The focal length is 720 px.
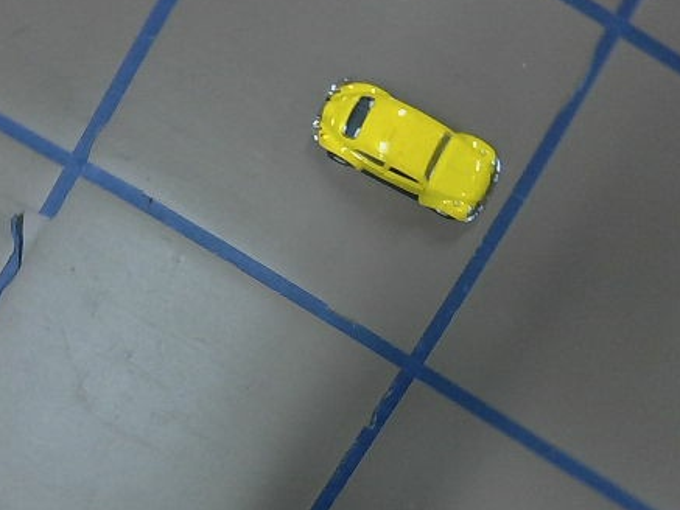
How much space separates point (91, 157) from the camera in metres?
0.434

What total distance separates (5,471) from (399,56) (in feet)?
1.163

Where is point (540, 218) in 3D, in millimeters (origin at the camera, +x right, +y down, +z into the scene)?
(123, -22, 453)

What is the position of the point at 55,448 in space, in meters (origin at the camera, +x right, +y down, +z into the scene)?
(-0.178, 0.121, 0.434)

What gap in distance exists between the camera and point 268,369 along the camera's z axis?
0.442 m

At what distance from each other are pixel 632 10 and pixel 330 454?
1.078 ft

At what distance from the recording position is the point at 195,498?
0.440 m

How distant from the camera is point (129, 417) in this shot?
0.437m

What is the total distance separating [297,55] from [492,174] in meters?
0.138

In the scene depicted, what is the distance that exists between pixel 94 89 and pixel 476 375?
0.294 metres

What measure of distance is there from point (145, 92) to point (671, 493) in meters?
0.411

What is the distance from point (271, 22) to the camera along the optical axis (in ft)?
1.447

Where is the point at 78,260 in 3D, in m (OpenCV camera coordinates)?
(-0.161, 0.003, 0.434)

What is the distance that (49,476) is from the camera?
43.4 cm

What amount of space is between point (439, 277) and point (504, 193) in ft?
0.213

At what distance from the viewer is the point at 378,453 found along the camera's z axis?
17.60 inches

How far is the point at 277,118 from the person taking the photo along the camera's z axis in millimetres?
442

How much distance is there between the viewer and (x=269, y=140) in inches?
17.40
